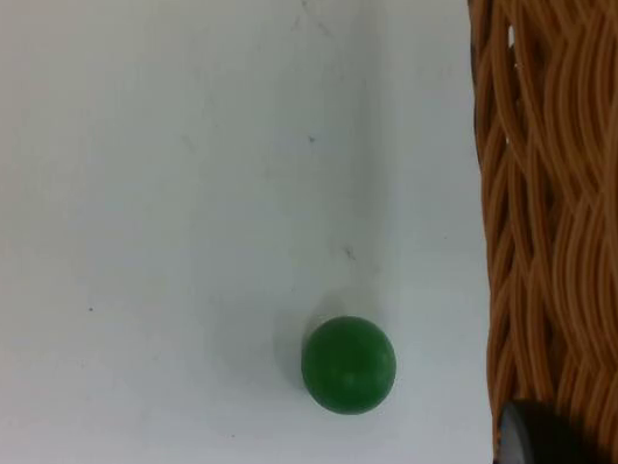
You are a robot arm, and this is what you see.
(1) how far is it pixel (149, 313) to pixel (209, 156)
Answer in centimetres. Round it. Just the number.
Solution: 8
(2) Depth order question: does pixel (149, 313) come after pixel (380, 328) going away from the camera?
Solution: No.
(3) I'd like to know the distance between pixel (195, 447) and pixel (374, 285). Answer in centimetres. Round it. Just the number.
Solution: 12
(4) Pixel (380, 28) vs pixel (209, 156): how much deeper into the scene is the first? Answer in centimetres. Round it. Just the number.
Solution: 6
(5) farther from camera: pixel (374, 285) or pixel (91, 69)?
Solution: pixel (374, 285)
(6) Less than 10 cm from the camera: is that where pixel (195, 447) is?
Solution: No.
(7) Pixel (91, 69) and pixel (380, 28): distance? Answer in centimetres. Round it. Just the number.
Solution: 16
